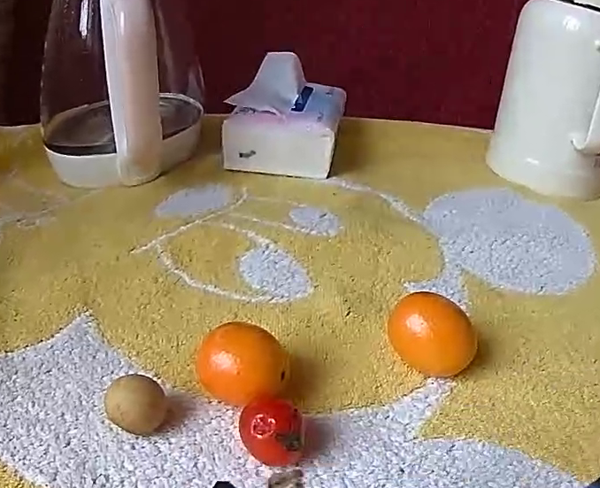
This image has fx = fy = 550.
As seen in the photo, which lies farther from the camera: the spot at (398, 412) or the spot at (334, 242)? the spot at (334, 242)
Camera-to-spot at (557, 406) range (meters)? 0.235m
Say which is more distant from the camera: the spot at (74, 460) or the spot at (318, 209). the spot at (318, 209)
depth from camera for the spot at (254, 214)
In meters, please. 0.386m
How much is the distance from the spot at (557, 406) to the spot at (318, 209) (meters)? 0.219m
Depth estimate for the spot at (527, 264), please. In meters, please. 0.350m
